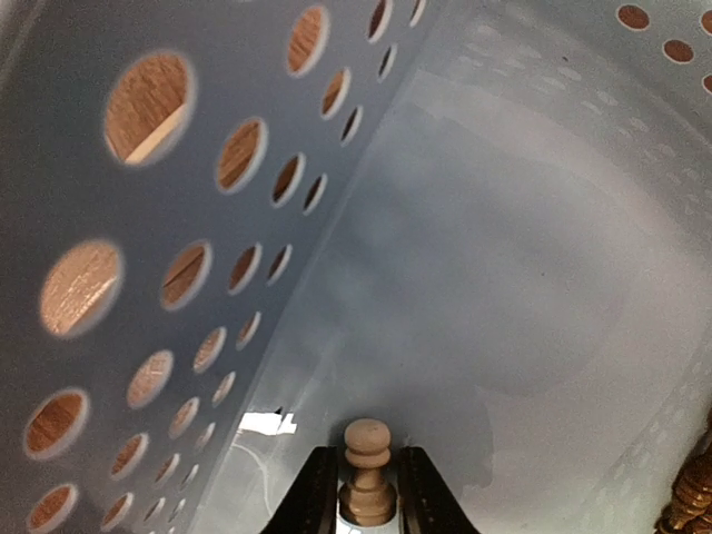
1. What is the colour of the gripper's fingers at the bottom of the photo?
Black
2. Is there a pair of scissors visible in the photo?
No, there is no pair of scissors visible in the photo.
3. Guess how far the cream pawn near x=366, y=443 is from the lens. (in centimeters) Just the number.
8.5
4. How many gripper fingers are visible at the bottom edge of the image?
Two
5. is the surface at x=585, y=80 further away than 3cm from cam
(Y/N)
Y
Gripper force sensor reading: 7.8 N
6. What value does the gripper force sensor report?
7.8 N
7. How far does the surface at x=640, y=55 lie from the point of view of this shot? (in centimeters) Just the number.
6.9
